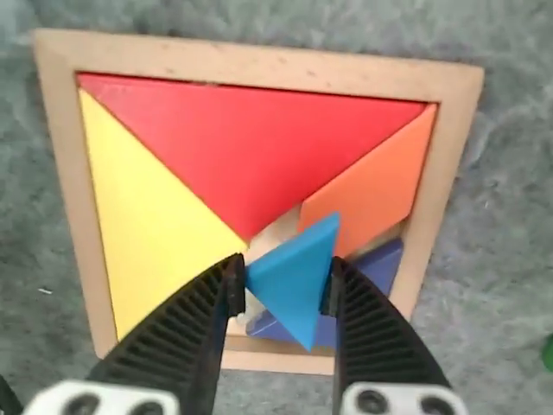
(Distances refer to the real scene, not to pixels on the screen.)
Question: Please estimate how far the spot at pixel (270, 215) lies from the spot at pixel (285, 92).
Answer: About 1.7 in.

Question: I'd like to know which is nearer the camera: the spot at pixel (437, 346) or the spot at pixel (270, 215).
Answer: The spot at pixel (270, 215).

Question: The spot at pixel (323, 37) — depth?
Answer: About 4.6 in.

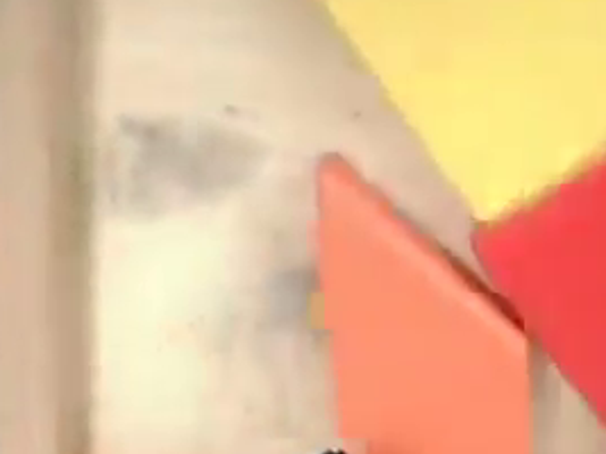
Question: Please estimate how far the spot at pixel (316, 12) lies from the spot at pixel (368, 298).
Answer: About 1.6 in.

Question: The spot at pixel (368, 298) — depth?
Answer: About 5.7 in.

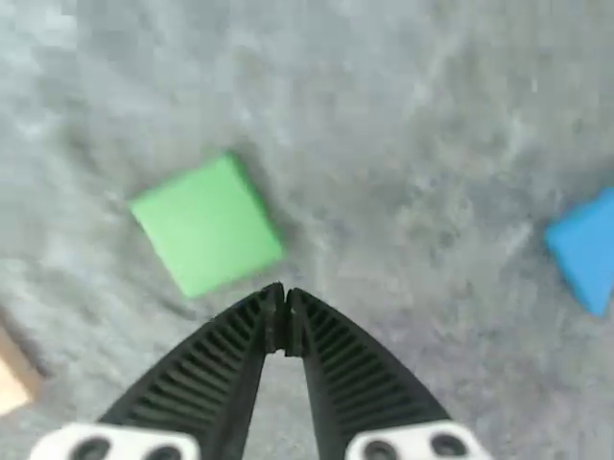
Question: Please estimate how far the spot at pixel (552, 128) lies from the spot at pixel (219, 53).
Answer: About 4.2 in.

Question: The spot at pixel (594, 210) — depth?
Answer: About 5.3 in.

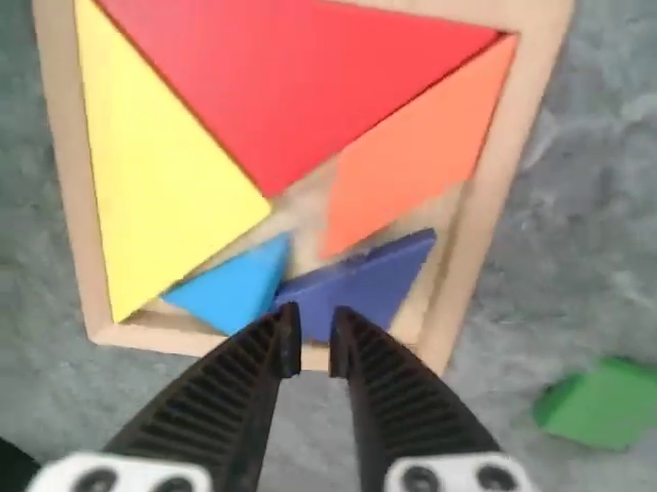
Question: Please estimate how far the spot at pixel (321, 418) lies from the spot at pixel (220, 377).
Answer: About 4.1 in.

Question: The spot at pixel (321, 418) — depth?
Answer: About 7.6 in.

